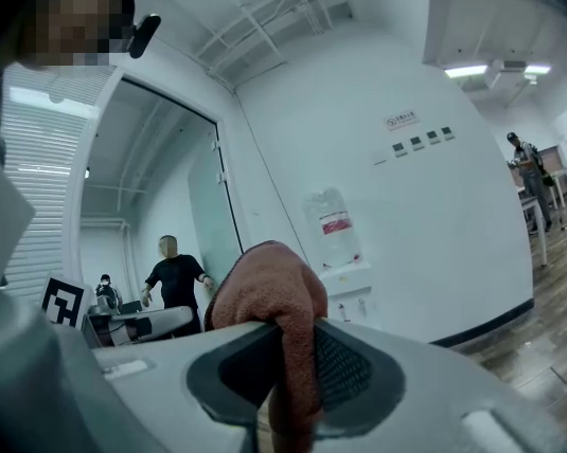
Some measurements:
For point x=346, y=167 and point x=236, y=310, which is farther from the camera?
point x=346, y=167
Say the depth of point x=226, y=286. Round it.
approximately 11cm
How far does point x=372, y=242 lie from the point of view of this shot? Round it.
approximately 92cm
How far apart are point x=346, y=167 and point x=424, y=271 in real space, point to point? Round it.
approximately 85cm
Looking at this photo, what's the depth of point x=419, y=251? Round it.
approximately 77cm
What's the z-distance of point x=424, y=271 from the camera? Round it.
approximately 74cm
